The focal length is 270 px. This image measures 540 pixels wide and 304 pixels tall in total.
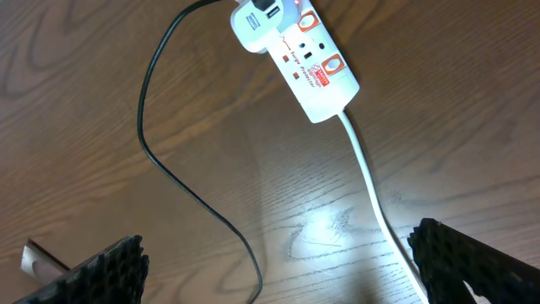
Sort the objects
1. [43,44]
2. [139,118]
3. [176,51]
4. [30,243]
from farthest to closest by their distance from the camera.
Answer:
[30,243], [43,44], [139,118], [176,51]

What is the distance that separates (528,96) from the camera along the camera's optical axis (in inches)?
10.74

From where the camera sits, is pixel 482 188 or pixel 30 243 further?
pixel 30 243

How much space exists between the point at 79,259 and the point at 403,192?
1.919ft

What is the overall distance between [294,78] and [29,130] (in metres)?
0.482

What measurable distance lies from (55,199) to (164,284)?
25.8cm

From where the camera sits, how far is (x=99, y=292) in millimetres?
71

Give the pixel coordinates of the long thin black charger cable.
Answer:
(141,118)

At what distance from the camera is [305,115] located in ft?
1.114

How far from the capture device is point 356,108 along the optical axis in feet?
1.052

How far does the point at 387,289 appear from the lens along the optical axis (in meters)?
0.362

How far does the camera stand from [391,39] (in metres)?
0.295

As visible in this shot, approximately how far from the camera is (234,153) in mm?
379

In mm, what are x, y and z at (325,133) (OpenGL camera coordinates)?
(71, 22, -338)

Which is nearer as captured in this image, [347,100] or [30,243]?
[347,100]

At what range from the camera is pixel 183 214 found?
1.406 ft

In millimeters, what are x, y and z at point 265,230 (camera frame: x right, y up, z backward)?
(-3, -115, -394)

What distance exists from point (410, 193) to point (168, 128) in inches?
13.17
